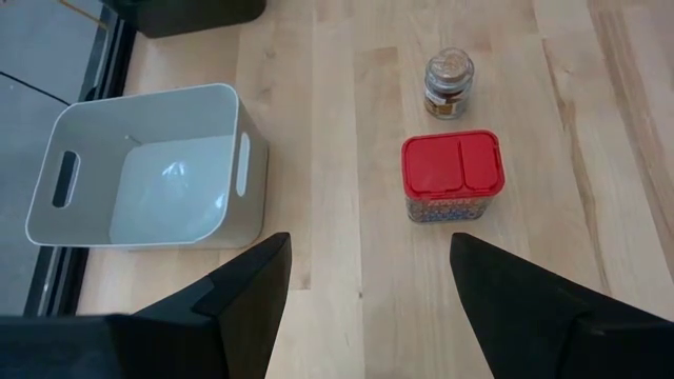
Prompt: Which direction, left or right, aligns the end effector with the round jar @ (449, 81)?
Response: right

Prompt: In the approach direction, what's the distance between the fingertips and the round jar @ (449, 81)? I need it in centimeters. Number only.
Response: 19.7

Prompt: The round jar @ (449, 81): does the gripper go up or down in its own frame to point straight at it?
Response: up

